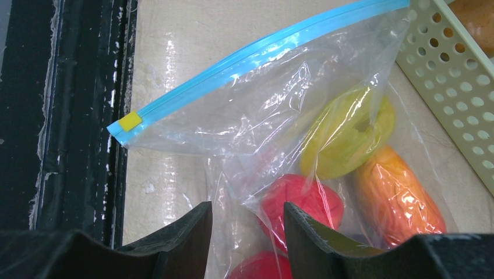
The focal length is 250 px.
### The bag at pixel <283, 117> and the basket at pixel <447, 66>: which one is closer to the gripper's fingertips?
bag

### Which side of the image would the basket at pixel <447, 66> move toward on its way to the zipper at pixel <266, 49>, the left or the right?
left

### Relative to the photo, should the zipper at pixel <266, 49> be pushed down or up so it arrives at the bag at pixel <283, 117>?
down

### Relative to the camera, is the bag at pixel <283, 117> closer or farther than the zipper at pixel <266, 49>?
farther

